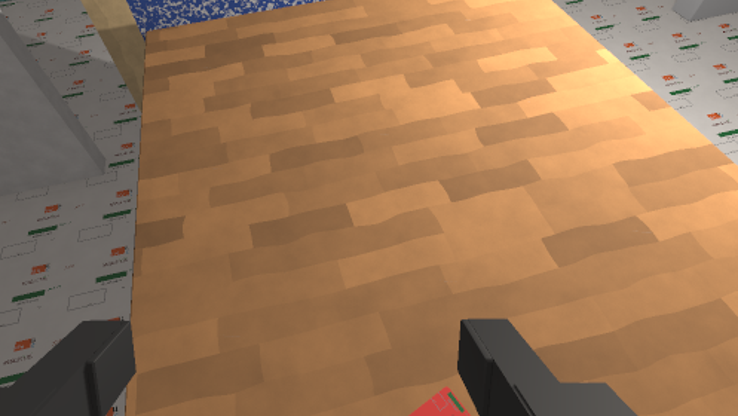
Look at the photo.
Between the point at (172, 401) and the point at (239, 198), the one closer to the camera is the point at (172, 401).
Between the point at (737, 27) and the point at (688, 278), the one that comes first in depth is the point at (688, 278).
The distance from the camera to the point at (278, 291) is 48.2 cm.
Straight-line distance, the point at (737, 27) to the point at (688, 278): 202.4 cm.
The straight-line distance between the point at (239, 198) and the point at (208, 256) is 9.2 cm.
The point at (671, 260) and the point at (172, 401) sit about 56.9 cm from each other.
